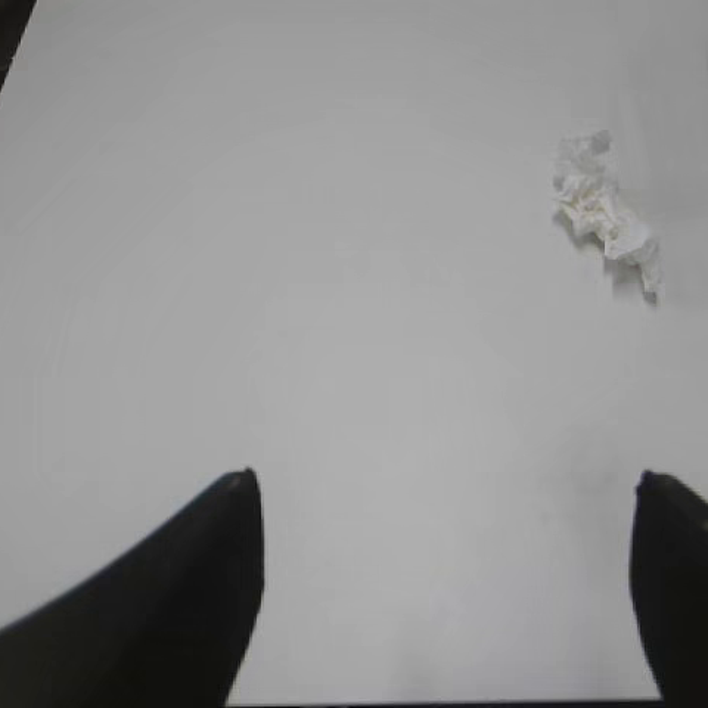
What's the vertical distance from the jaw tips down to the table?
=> The tips are 8.3 inches up.
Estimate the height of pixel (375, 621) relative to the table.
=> Its height is 0.0 inches.
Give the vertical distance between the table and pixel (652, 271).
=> It's 0.6 inches up.
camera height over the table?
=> It's 13.1 inches up.
